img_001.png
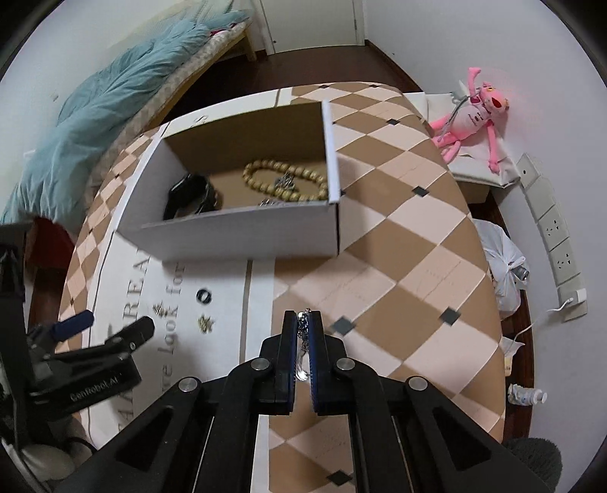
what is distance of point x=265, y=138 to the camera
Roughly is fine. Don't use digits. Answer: Two hundred eleven millimetres
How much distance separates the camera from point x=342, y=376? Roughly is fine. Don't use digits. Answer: Sixty-eight millimetres
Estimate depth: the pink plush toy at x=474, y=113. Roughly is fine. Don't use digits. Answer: Four hundred thirty-eight millimetres
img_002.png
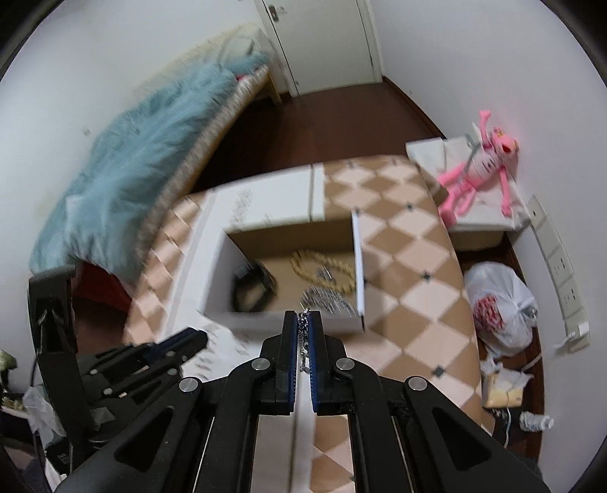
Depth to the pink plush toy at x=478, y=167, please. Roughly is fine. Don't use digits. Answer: Five hundred thirty-eight millimetres
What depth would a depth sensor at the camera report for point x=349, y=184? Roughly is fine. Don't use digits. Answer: Three hundred ninety-one millimetres
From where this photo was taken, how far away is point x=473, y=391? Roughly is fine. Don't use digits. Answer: One hundred seventy millimetres
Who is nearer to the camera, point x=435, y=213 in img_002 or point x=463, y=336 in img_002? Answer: Point x=463, y=336 in img_002
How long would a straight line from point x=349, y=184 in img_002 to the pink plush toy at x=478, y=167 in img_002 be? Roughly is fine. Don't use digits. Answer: Five hundred eighteen millimetres
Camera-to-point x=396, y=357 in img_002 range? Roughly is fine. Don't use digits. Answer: Two hundred twenty-nine millimetres
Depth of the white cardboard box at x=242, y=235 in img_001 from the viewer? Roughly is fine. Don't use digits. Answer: One hundred fifty-seven millimetres
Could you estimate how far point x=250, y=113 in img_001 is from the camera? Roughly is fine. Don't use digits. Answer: One hundred eighty-four millimetres
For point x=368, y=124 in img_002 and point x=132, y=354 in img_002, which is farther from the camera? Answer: Point x=368, y=124 in img_002
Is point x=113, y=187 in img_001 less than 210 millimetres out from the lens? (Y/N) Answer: N
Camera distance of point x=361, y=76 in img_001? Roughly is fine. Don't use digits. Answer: One thousand one hundred fifty-two millimetres
